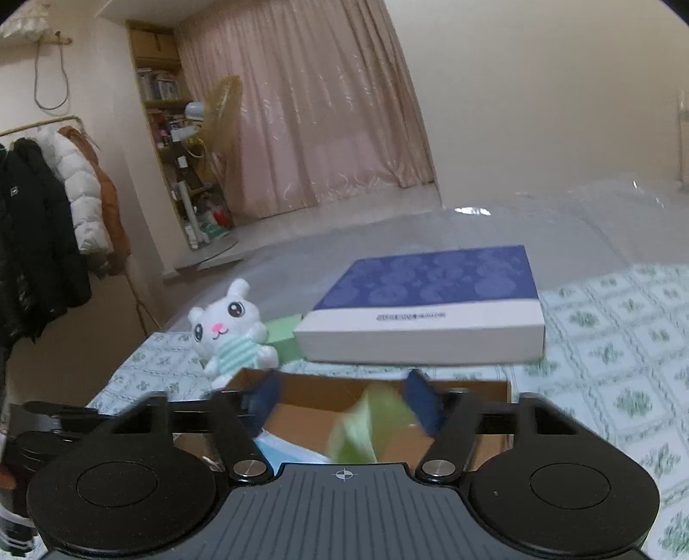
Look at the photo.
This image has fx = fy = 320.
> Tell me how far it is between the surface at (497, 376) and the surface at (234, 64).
2.310 metres
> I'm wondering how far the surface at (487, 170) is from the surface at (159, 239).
1.668 metres
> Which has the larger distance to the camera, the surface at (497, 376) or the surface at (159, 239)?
the surface at (159, 239)
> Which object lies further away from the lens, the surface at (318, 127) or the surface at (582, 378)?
the surface at (318, 127)
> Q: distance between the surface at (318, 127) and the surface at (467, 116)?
1.097 metres
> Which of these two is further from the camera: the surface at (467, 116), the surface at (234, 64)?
the surface at (234, 64)
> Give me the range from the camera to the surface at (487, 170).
1.045 metres
